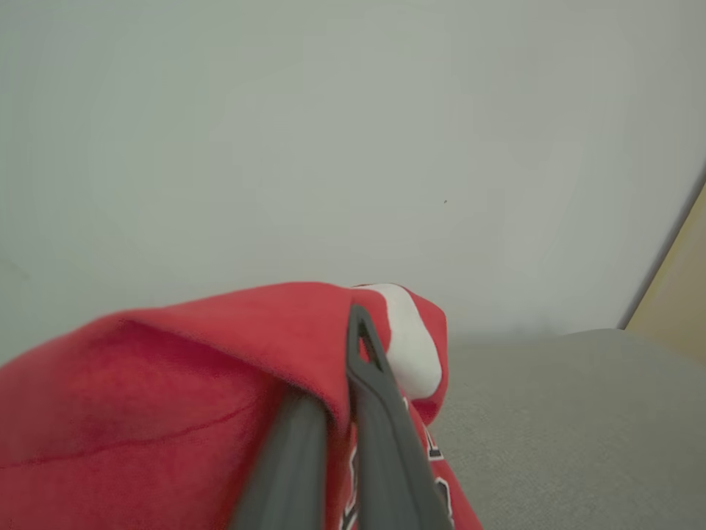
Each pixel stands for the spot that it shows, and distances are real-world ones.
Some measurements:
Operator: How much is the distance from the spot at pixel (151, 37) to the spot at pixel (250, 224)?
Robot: Roughly 0.190 m in a straight line.
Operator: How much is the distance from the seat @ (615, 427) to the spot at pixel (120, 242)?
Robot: Roughly 0.588 m in a straight line.
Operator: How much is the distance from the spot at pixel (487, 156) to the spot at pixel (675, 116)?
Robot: Roughly 0.435 m in a straight line.
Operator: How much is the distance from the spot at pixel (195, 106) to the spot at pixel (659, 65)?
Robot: Roughly 0.695 m in a straight line.
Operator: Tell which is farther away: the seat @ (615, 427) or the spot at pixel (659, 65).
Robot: the spot at pixel (659, 65)
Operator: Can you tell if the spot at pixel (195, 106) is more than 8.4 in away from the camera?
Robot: Yes
